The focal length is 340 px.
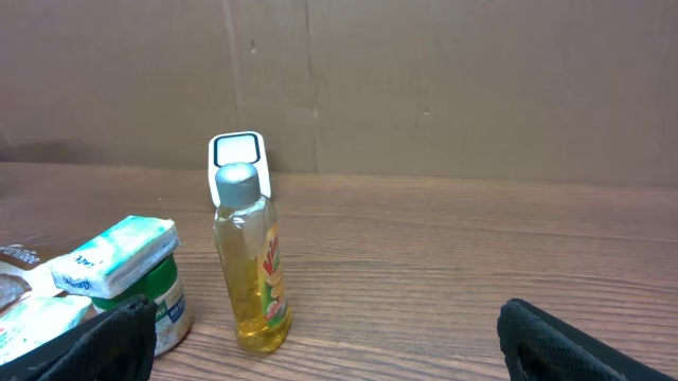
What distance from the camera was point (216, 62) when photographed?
609mm

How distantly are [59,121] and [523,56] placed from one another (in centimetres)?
92.2

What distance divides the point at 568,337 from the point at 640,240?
18.90 inches

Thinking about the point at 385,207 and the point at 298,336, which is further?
the point at 385,207

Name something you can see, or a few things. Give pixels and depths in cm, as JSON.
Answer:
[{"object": "scanner", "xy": [243, 153], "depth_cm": 54.9}]

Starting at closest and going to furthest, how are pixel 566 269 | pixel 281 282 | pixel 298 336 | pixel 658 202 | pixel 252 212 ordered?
1. pixel 252 212
2. pixel 281 282
3. pixel 298 336
4. pixel 566 269
5. pixel 658 202

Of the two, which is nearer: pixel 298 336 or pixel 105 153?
pixel 298 336

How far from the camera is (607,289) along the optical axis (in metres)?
0.349

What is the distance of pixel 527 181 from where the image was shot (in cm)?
58.0

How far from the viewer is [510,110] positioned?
0.541 meters

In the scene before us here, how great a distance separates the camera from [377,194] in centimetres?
56.4

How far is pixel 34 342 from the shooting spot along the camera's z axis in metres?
0.282

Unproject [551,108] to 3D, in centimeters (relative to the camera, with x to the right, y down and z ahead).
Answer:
(33.4, -12.5, 52.8)

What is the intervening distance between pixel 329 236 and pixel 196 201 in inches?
9.92

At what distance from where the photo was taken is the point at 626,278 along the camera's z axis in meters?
0.360

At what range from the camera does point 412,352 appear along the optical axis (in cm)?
29.2

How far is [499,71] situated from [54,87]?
0.863 m

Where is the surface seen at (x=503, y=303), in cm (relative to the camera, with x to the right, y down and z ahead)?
(16.6, 11.4, 33.9)
